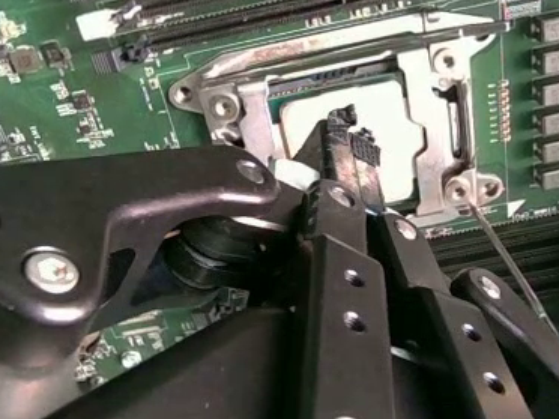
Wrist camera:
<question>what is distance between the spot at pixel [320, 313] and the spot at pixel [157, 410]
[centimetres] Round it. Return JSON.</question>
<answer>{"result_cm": 3}</answer>
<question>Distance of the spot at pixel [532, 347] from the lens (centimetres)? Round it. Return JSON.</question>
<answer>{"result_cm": 10}</answer>
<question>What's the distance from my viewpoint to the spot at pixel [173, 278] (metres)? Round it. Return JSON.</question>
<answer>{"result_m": 0.11}</answer>
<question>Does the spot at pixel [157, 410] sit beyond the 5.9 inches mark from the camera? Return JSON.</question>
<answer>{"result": false}</answer>
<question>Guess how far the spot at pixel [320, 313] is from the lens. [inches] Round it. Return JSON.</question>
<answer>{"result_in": 3}</answer>
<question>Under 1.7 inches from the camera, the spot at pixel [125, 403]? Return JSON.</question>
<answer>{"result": false}</answer>
